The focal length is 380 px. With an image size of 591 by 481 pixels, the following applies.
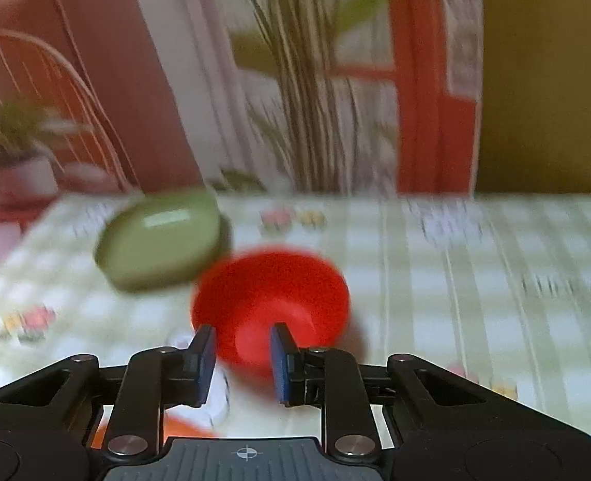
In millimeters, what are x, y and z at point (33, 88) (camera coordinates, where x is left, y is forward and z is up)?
(378, 443, 228)

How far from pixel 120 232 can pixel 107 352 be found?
17.8cm

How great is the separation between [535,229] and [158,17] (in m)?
0.519

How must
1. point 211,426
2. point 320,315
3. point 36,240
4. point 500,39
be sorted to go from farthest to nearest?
point 36,240 → point 500,39 → point 320,315 → point 211,426

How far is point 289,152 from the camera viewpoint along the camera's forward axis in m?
0.523

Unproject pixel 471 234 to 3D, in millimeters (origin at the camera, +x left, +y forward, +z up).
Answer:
(-204, 413, 7)

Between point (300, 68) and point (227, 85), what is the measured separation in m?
0.096

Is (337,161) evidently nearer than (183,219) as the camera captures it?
No

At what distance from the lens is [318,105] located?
468 mm

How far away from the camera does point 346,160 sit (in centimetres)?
51.8

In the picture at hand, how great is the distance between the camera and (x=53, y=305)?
1.231ft

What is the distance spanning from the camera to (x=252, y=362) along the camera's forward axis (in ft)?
0.986

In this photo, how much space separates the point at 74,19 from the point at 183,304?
385 mm

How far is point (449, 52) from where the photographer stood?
392 mm

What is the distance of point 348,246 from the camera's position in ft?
1.373

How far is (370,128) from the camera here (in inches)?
18.66

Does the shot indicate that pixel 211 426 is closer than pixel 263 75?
Yes

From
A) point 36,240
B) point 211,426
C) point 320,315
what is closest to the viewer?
point 211,426

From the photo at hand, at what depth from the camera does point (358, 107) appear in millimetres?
457

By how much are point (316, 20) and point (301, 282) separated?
0.290 m

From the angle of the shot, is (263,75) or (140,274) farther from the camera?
(263,75)

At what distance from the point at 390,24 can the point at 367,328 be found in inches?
12.83

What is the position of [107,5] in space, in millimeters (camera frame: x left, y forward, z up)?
(219, 369, 291)
